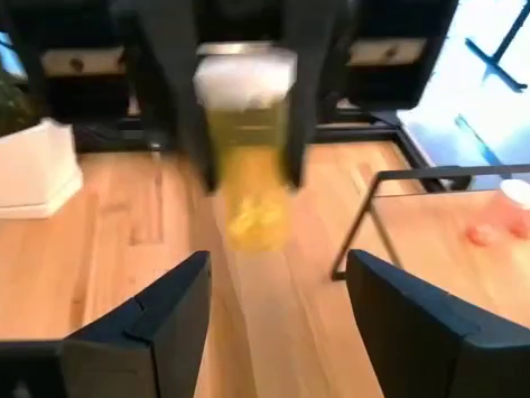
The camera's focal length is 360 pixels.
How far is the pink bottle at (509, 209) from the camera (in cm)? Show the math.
True size: about 6.5 cm
Opposite edges: (483, 245), (529, 184)
Size in pixels = sqrt((529 - 483)^2 + (245 - 184)^2) = 76 px
Distance = focal length * true size / size in pixels = 360 * 6.5 / 76 = 30.8 cm
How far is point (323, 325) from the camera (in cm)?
41.3
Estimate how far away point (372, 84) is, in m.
0.172
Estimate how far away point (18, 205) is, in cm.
45.1
